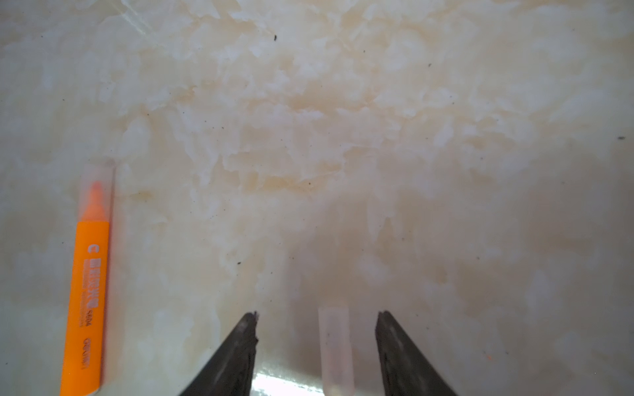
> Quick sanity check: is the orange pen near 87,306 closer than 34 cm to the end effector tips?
yes
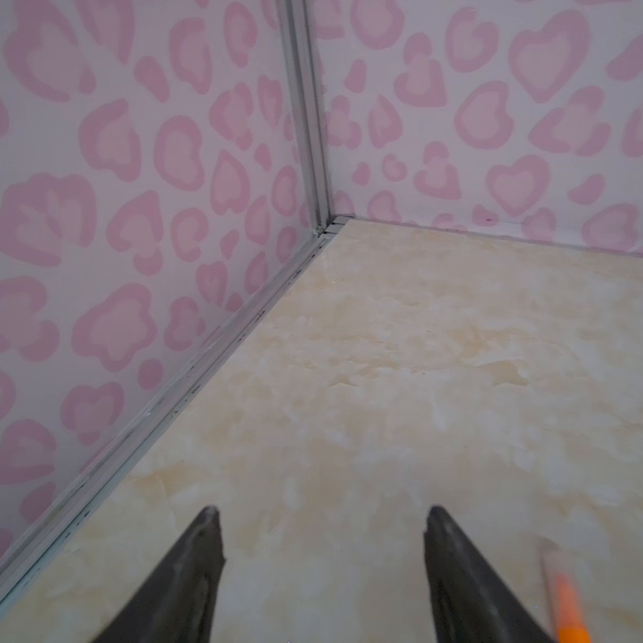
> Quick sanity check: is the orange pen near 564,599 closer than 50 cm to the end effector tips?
yes
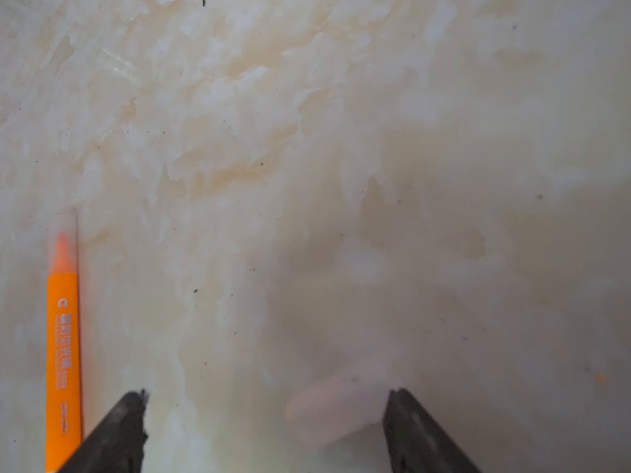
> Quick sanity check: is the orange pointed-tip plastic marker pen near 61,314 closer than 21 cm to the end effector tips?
yes
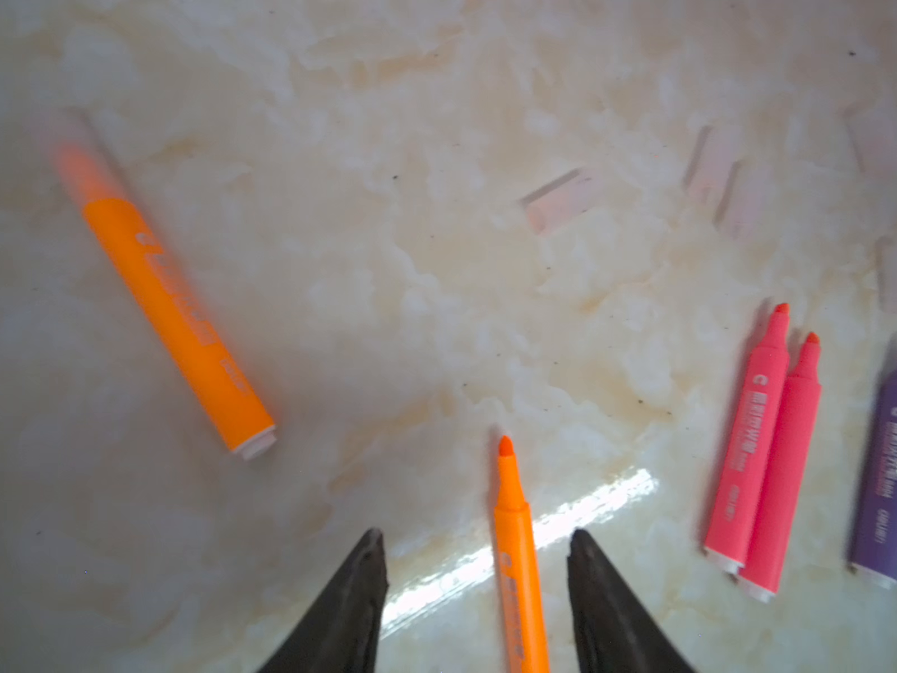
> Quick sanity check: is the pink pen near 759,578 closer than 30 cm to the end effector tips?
yes
